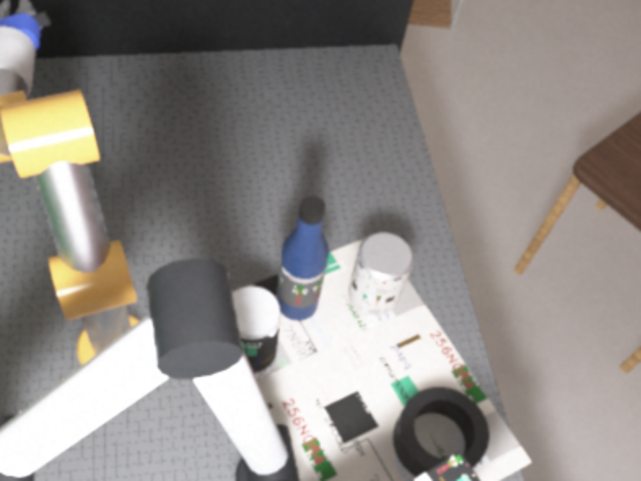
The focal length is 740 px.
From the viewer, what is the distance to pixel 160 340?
47.8 centimetres

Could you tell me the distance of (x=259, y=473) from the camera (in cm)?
78.8

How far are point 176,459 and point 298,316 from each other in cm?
25.1

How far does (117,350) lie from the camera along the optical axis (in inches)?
20.23

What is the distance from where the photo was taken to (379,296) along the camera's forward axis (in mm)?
994

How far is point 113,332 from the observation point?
86.5cm

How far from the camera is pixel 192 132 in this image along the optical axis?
120.2cm

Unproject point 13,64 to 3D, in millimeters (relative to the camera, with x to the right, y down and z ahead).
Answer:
(-354, -202, 848)

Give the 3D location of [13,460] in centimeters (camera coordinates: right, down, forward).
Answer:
(-24.4, 17.5, 57.1)

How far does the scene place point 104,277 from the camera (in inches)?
30.68

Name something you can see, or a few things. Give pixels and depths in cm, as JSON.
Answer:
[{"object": "jar", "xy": [257, 327], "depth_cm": 86.7}, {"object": "can", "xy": [379, 273], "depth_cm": 95.7}]

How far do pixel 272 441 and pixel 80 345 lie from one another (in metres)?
0.348

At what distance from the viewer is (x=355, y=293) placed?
1.021 m
